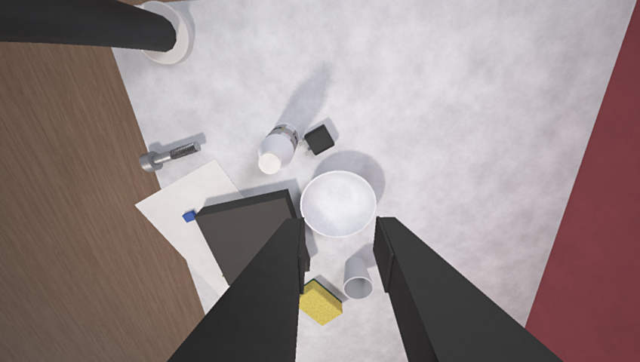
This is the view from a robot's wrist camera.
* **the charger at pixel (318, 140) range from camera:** 47.6 centimeters.
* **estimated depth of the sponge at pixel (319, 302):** 62.0 centimeters.
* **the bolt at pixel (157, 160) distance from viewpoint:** 48.9 centimeters.
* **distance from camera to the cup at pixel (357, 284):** 59.2 centimeters.
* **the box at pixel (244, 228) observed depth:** 53.0 centimeters.
